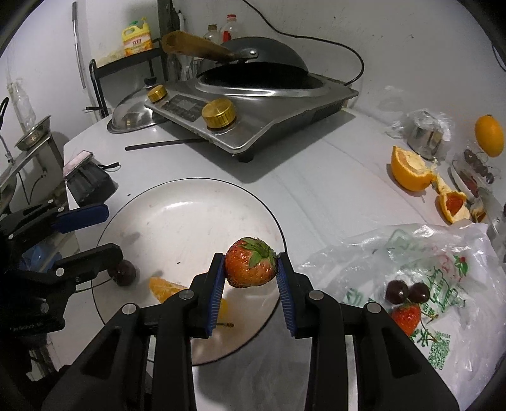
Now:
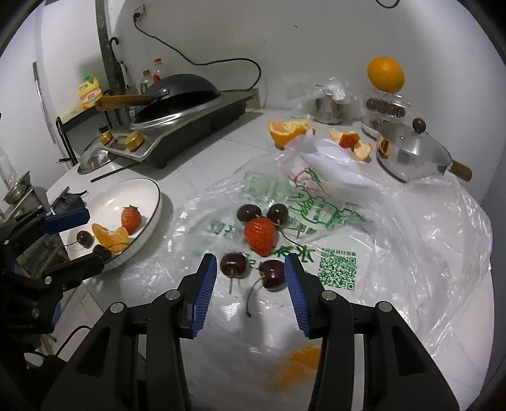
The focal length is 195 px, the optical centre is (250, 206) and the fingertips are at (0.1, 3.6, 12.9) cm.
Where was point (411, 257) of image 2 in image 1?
out of view
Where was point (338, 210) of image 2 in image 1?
[449, 289]
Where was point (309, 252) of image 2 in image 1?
[427, 335]
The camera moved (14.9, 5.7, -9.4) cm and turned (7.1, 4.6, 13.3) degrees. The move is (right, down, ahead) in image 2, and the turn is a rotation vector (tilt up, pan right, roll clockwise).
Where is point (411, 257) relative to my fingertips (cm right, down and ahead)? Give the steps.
Same point in image 1: out of view, so can't triangulate
Depth by eye ≈ 13.8 cm
Right of the camera ≈ 15.9 cm
Down from the camera ≈ 5.0 cm
From the fingertips = (right, down, depth) − fingertips = (15.9, 5.0, 13.8) − (0.1, 3.6, 12.9) = (15.8, 1.4, 0.9) cm
Would the fingertips close on that exact spot? no
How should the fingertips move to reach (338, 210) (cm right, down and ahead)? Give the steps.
Same point in image 1: (449, 289)
Lens distortion: too large to triangulate
Depth by eye ≈ 23.1 cm
Right of the camera ≈ 11.2 cm
Down from the camera ≈ 0.5 cm
From the fingertips = (right, down, depth) − fingertips = (11.2, 0.5, 23.1) − (0.1, 3.6, 12.9) = (11.1, -3.1, 10.2) cm
Would the fingertips close on that exact spot? no
